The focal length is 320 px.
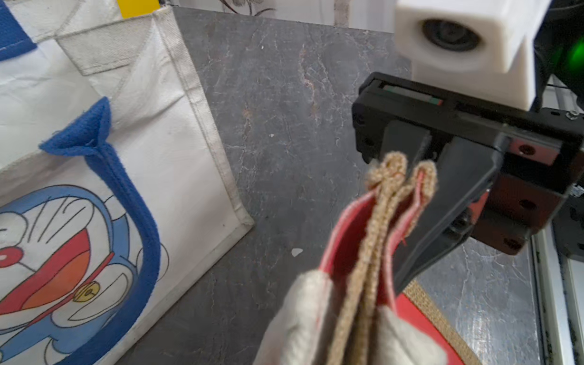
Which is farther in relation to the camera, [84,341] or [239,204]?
[239,204]

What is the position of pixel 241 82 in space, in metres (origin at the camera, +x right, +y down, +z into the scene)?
(-0.074, -0.136, 0.449)

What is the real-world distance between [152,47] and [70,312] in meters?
0.187

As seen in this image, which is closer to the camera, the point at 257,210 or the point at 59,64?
the point at 59,64

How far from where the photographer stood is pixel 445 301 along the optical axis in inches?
12.19

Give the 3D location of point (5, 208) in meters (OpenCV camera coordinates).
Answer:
(-0.151, 0.012, 0.159)

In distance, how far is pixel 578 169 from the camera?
5.15 inches

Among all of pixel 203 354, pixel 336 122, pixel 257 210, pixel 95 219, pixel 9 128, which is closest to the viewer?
pixel 95 219

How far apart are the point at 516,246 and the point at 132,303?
25.6 centimetres

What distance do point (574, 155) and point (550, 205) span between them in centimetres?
2.2

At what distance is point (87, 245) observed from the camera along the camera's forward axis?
20.8cm

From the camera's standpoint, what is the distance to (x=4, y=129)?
0.226m

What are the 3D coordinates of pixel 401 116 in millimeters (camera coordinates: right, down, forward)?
(47, -27, 140)

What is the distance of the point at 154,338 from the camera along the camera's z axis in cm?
29.5

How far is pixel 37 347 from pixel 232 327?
14.7 cm

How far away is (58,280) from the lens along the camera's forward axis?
20.8 centimetres

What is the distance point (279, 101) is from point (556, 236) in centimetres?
32.6

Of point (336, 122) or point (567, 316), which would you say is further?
point (336, 122)

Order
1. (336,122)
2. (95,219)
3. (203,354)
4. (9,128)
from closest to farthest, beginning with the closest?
(95,219)
(9,128)
(203,354)
(336,122)

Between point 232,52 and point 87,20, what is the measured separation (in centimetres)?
30.5

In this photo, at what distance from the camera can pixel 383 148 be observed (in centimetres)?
13.9

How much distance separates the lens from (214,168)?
0.273 meters

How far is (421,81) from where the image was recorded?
0.143 metres
